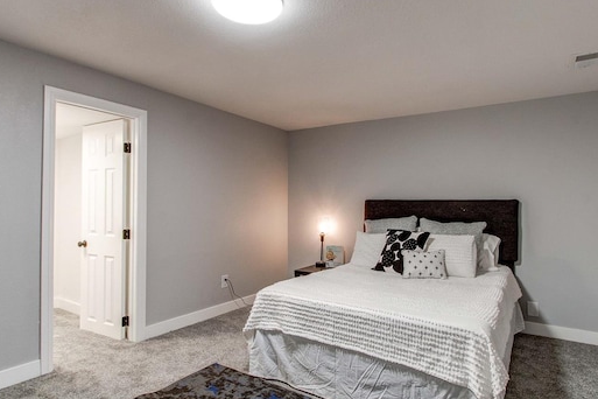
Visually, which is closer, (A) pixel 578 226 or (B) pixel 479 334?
(B) pixel 479 334

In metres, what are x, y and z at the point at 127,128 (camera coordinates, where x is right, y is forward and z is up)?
(-1.57, 3.42, 0.65)

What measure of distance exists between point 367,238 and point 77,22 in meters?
2.92

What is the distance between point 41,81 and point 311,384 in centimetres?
288

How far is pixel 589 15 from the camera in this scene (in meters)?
1.97

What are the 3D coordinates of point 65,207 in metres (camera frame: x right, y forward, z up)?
(-2.89, 4.62, -0.10)

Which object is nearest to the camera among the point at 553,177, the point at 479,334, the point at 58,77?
the point at 479,334

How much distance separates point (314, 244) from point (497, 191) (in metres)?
2.35

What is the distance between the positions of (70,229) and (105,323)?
5.47 feet

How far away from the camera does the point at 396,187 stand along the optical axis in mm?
4213

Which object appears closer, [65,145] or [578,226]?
[578,226]

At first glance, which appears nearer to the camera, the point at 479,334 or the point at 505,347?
the point at 479,334

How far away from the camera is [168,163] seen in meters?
3.61

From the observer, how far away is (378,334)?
2048 mm

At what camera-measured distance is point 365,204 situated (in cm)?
437

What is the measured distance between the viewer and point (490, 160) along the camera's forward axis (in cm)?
365

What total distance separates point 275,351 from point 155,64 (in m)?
2.37

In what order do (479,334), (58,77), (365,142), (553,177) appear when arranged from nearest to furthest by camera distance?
(479,334) → (58,77) → (553,177) → (365,142)

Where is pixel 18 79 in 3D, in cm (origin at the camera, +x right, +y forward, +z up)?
(-193, 261, 82)

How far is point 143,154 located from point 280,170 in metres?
2.03

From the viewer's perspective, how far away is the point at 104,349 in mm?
3139

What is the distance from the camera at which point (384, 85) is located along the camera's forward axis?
319 cm

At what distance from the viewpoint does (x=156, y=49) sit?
2616 millimetres
